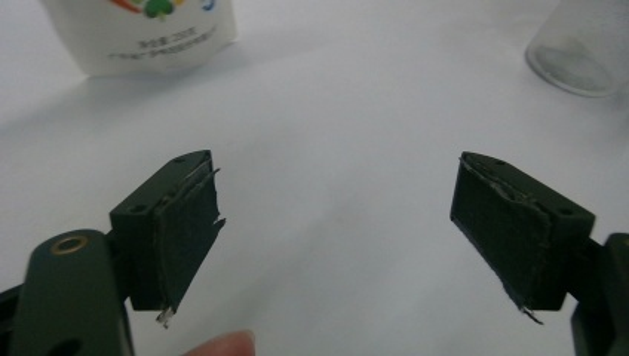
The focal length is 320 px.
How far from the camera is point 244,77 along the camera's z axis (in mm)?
229

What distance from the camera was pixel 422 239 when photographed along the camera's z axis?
0.563ft

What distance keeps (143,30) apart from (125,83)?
1.64 inches

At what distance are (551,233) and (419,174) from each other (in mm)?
129

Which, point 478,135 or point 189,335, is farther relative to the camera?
point 478,135

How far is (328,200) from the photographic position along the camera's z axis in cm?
17.9

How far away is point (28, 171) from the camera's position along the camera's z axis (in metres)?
0.170

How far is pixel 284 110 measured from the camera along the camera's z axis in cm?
21.5

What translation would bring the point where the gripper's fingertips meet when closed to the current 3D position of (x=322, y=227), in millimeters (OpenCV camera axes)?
(-6, 24, 58)

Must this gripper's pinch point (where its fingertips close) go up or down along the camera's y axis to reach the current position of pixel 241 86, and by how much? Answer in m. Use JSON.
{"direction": "up", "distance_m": 0.065}

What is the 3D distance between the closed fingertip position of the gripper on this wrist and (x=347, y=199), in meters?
0.071

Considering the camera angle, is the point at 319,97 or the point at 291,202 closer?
the point at 291,202

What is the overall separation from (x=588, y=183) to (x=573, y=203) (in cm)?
17.9

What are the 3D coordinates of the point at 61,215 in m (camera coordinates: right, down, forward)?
(-0.125, 0.019, 0.158)

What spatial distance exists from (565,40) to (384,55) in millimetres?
137

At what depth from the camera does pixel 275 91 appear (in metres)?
0.224

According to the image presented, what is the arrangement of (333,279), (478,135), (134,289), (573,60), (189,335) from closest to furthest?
(134,289) < (189,335) < (333,279) < (478,135) < (573,60)

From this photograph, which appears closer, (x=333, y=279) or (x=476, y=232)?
(x=476, y=232)

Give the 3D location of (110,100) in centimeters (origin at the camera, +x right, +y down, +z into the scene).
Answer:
(-13.0, -5.0, 20.3)

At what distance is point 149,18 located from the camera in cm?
18.6

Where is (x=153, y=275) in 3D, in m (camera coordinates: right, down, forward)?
(-0.036, 0.022, 0.072)

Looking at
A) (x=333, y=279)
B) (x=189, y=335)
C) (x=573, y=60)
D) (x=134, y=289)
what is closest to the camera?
(x=134, y=289)

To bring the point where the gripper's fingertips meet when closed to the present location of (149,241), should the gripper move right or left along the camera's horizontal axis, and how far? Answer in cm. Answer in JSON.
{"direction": "left", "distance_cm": 4.6}

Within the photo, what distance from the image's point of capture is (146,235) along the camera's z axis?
69 millimetres

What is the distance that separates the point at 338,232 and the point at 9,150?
18.5 cm

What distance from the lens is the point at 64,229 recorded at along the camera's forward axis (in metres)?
0.154

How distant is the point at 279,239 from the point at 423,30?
23.9 centimetres
